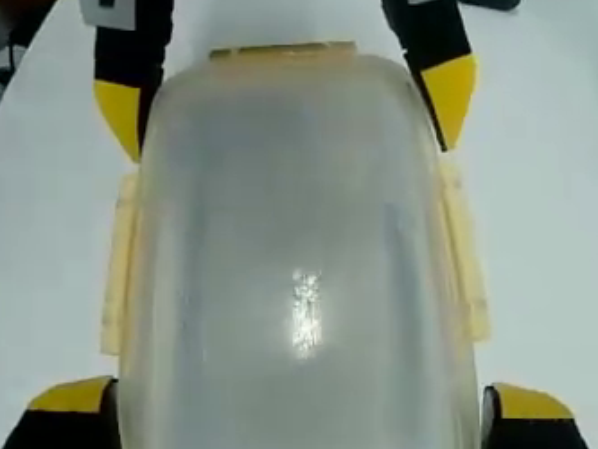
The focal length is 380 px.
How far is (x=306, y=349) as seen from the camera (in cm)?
10.6

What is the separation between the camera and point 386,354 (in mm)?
105

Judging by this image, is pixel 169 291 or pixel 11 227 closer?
pixel 169 291

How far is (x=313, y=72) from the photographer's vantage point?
0.456 ft

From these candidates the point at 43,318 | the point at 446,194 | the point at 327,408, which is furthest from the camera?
the point at 43,318

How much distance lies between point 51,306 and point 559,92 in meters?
0.383

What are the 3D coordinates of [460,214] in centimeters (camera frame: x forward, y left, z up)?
(12.2, -5.6, 0.3)

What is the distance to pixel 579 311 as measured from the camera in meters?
0.171

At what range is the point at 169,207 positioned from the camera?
0.122m

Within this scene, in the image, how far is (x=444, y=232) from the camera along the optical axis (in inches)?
4.64

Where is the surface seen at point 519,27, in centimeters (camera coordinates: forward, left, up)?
(26.3, -20.0, 17.3)

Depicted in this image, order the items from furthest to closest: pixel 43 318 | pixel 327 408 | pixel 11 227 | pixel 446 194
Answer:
pixel 11 227 > pixel 43 318 > pixel 446 194 > pixel 327 408

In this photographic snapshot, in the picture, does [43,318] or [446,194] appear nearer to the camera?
[446,194]

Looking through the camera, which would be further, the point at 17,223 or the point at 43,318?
the point at 17,223

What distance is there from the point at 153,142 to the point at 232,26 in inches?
7.08

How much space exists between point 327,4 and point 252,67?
18.0 centimetres

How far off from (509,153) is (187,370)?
0.714ft

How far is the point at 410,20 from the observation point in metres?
0.104

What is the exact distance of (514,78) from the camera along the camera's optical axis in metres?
0.237

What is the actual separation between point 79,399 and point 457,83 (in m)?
0.156

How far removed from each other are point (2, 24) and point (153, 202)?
1.945ft

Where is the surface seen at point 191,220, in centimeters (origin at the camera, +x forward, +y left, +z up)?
(12.1, 3.5, 0.1)

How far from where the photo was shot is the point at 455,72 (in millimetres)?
117
